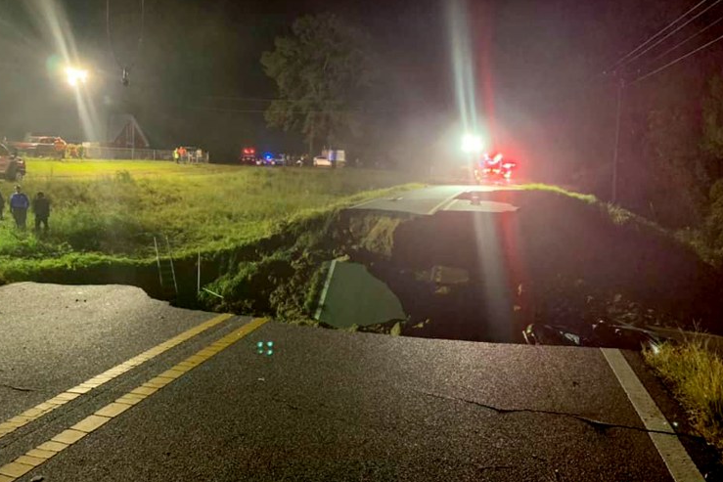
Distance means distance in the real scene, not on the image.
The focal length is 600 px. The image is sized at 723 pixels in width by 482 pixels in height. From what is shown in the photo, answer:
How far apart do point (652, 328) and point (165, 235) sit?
470 inches

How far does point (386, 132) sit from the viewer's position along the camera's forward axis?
57.5m

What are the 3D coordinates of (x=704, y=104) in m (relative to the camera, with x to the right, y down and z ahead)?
(13.74, -5.48, 24.01)

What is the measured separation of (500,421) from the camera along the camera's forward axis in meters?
4.19

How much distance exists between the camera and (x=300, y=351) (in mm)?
5844

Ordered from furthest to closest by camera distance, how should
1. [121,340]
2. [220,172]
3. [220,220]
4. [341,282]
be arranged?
1. [220,172]
2. [220,220]
3. [341,282]
4. [121,340]

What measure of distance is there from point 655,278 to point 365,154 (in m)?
51.0

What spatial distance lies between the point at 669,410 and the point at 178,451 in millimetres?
3492

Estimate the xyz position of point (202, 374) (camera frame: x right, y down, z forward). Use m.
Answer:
(-1.34, 1.13, 5.04)

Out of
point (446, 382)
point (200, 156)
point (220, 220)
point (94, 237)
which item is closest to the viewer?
point (446, 382)

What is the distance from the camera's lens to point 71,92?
58.4 meters

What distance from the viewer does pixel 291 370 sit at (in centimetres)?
526

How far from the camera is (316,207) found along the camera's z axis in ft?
60.6

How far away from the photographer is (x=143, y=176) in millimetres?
28642

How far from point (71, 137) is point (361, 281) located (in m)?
60.8

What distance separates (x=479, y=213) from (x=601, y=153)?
3311cm

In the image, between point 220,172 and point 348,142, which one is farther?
point 348,142

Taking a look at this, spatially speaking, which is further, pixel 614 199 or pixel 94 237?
pixel 614 199

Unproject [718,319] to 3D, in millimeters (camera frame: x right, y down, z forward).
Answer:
(4831, 1059, 8110)

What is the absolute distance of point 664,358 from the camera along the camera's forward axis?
5425 millimetres

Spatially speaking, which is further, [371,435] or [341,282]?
[341,282]

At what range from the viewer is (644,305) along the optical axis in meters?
8.31

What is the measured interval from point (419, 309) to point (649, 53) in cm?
2640
